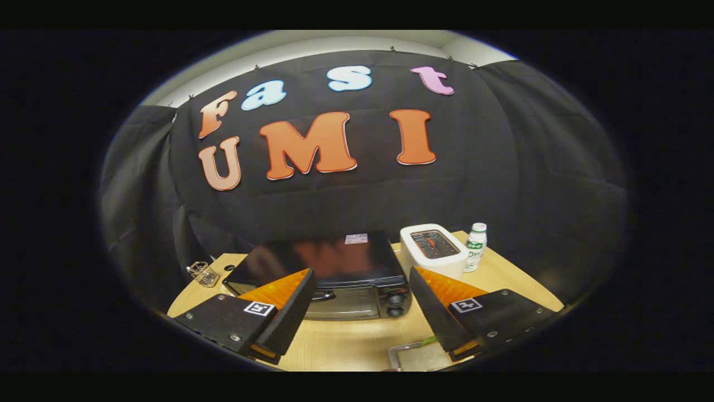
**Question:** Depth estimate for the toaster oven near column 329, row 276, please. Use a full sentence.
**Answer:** From where the picture was taken, the toaster oven near column 329, row 276 is about 27.9 centimetres away.

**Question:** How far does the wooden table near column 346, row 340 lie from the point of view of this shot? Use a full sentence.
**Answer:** The camera sees the wooden table near column 346, row 340 at a depth of 28.6 centimetres.

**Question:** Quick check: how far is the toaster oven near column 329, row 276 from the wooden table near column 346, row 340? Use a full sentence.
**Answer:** Measured point to point, the toaster oven near column 329, row 276 and the wooden table near column 346, row 340 are 19.4 centimetres apart.

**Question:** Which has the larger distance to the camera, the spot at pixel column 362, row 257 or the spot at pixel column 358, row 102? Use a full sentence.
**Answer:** Of the spot at pixel column 362, row 257 and the spot at pixel column 358, row 102, the one with the larger depth is the spot at pixel column 358, row 102.

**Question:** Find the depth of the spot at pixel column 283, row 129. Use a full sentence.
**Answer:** The spot at pixel column 283, row 129 is at a depth of 63.3 centimetres.

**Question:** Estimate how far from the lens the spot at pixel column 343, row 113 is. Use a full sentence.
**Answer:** Relative to the camera, the spot at pixel column 343, row 113 sits at a depth of 62.2 centimetres.

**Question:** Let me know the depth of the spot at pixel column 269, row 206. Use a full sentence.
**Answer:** In camera coordinates, the spot at pixel column 269, row 206 has a depth of 74.7 centimetres.

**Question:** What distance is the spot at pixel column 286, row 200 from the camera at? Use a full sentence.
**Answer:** The distance from the camera to the spot at pixel column 286, row 200 is 74.0 centimetres.

